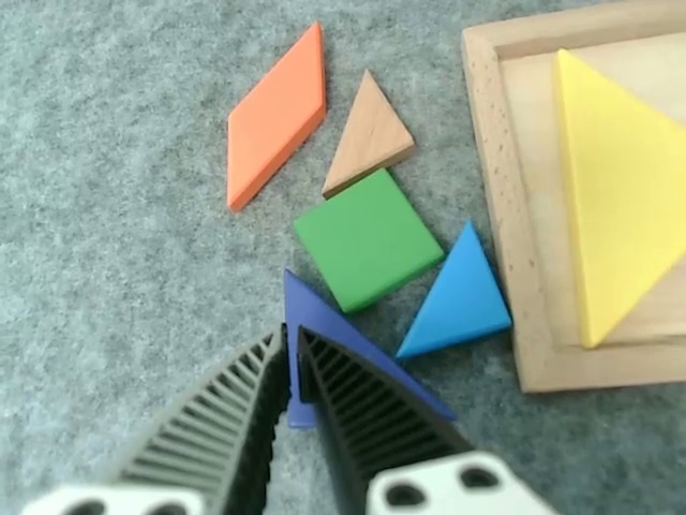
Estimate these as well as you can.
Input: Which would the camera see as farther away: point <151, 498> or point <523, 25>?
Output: Depth comparison of point <151, 498> and point <523, 25>: the farther is point <523, 25>.
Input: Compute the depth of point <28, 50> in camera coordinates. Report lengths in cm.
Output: The depth at point <28, 50> is 20.1 centimetres.
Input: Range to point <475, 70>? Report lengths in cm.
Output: The range from the camera to point <475, 70> is 15.3 centimetres.
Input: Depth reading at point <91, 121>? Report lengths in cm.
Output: From the lens, point <91, 121> is about 18.7 centimetres away.
